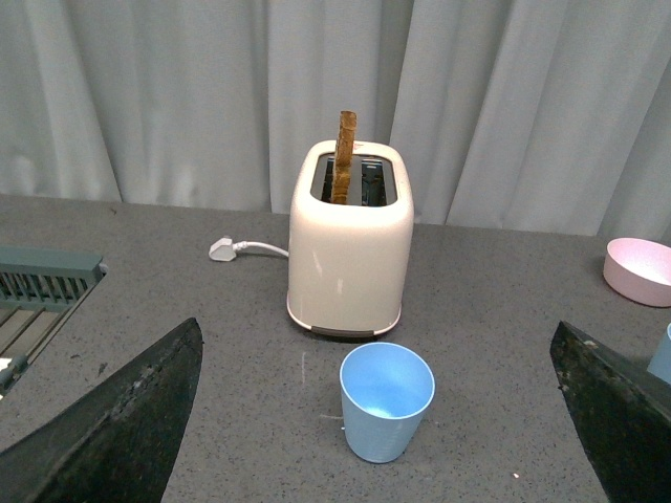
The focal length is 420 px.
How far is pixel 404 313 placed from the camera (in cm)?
53.8

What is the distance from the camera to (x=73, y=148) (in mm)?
694

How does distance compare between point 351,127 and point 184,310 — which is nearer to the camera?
point 351,127

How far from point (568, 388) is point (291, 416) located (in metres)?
0.349

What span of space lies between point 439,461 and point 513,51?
51.9 cm

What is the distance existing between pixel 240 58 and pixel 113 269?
1.166 feet

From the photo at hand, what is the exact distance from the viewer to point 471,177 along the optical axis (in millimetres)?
673

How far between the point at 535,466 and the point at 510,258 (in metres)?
0.360

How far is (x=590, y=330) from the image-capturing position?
532 millimetres

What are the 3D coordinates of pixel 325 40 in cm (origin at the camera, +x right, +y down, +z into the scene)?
(-1.3, -30.3, 58.0)

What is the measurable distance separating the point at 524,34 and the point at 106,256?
661 mm

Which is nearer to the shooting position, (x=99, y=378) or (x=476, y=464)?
(x=476, y=464)

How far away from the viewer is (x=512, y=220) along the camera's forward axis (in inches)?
28.65

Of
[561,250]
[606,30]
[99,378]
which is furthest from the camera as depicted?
[561,250]

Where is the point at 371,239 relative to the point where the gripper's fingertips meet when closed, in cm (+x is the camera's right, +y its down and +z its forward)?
(2.6, -3.6, 31.3)

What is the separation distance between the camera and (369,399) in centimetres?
39.1

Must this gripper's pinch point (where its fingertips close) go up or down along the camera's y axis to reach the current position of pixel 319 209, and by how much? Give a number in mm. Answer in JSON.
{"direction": "up", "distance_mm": 66}

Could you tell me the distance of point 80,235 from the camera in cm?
65.5

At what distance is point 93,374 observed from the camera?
1.419ft

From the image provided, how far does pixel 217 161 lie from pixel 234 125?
0.073 m

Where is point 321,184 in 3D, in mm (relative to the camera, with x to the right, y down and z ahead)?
(-15, -78, 453)

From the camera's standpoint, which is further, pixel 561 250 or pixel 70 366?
pixel 561 250

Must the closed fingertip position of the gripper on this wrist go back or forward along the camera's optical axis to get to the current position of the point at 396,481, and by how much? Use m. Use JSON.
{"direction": "forward", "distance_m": 0.257}

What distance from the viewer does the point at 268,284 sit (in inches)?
22.49

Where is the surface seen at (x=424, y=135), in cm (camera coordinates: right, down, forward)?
(13.7, -18.7, 64.2)

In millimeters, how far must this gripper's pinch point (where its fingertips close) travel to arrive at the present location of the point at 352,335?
383

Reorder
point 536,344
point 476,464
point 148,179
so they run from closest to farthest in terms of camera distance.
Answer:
1. point 476,464
2. point 536,344
3. point 148,179
